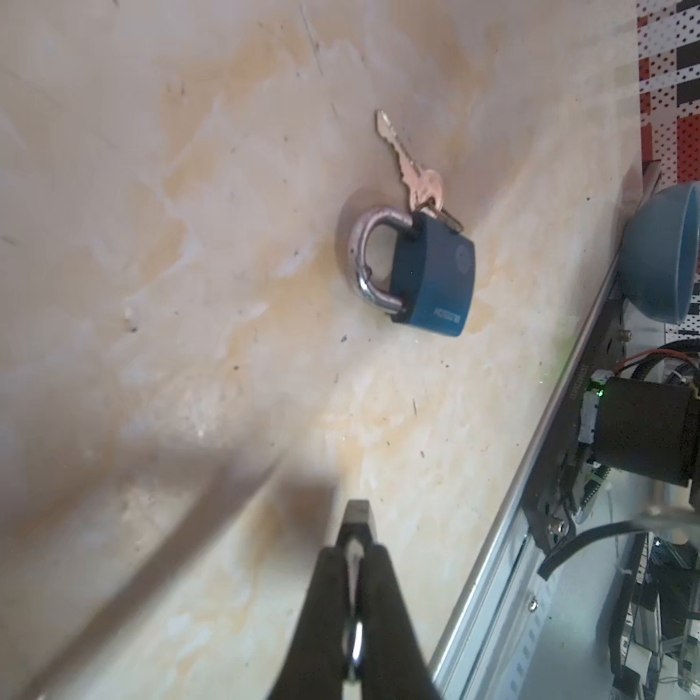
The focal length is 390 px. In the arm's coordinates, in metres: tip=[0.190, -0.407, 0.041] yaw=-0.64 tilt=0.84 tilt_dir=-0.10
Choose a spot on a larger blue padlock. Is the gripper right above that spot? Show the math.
Larger blue padlock: pixel (427, 300)
Spot straight below the gripper: (272, 522)
Error right in the image ≈ 0.055 m
Error up in the image ≈ 0.062 m
Image right, in the arm's axes = (cos(yaw), sin(yaw)) = (cos(-0.64), sin(-0.64)) = (0.802, -0.597)
Image up, in the arm's axes = (-sin(yaw), cos(yaw)) = (0.597, 0.802)
Move = error right × image right + error up × image up = 0.055 × (0.802, -0.597) + 0.062 × (0.597, 0.802) = (0.081, 0.017) m
Target = tip + move = (0.190, -0.407) + (0.081, 0.017) = (0.271, -0.390) m
Distance to move = √(0.081² + 0.017²) = 0.083 m
Lined up (within 0.02 m)? 0.083 ≥ 0.02, so no
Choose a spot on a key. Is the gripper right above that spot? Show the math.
Key: pixel (420, 178)
Spot straight below the gripper: (272, 522)
Error right in the image ≈ 0.063 m
Error up in the image ≈ 0.105 m
Image right, in the arm's axes = (cos(yaw), sin(yaw)) = (cos(-0.64), sin(-0.64)) = (0.802, -0.597)
Image up, in the arm's axes = (-sin(yaw), cos(yaw)) = (0.597, 0.802)
Move = error right × image right + error up × image up = 0.063 × (0.802, -0.597) + 0.105 × (0.597, 0.802) = (0.113, 0.047) m
Target = tip + move = (0.190, -0.407) + (0.113, 0.047) = (0.303, -0.360) m
Distance to move = √(0.113² + 0.047²) = 0.122 m
Lined up (within 0.02 m)? 0.122 ≥ 0.02, so no
